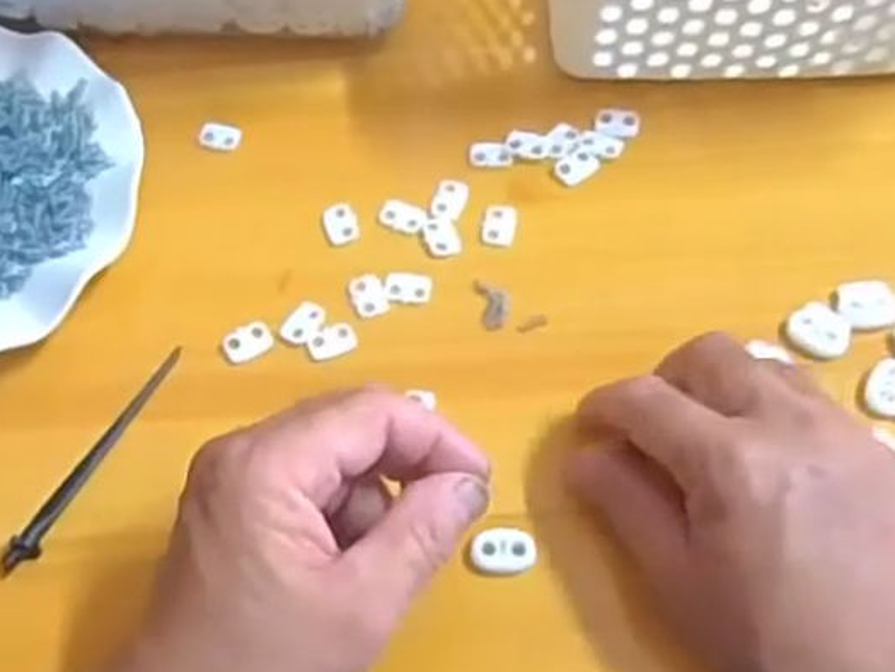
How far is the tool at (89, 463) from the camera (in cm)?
44.2
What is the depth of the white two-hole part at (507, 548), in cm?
41.2
